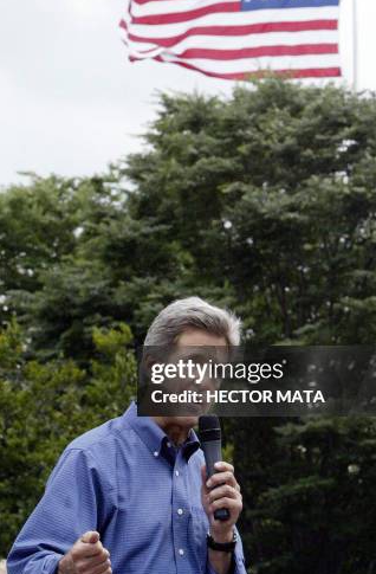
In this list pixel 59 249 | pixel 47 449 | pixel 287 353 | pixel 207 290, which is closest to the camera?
pixel 287 353

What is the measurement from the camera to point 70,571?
278cm

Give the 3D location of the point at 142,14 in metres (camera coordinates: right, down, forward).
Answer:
(-0.69, -4.13, 21.35)

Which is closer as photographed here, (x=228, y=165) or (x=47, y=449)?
(x=47, y=449)

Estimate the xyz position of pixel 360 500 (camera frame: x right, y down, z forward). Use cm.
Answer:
(298, 369, 2446)

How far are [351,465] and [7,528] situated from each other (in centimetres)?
690

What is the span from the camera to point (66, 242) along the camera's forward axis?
35.2 meters

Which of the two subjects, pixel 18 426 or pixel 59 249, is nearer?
pixel 18 426

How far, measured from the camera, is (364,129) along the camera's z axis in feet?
80.6

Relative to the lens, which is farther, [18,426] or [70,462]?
[18,426]

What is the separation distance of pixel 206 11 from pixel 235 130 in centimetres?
445

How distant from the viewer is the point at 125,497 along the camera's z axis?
10.1 feet

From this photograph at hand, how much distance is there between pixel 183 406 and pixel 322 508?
21835 mm

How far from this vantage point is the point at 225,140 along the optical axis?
25466 millimetres

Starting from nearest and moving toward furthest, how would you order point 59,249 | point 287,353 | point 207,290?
point 287,353 → point 207,290 → point 59,249

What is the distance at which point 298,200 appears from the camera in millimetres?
24043

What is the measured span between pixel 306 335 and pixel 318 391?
68.8ft

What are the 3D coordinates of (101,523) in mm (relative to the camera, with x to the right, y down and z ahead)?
(-188, 513, 3066)

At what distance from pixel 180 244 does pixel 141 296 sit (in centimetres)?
179

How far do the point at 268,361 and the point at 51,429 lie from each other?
1848 cm

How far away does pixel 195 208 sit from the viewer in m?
25.9

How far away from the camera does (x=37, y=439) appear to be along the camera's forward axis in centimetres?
2090

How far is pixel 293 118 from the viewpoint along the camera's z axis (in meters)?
25.1
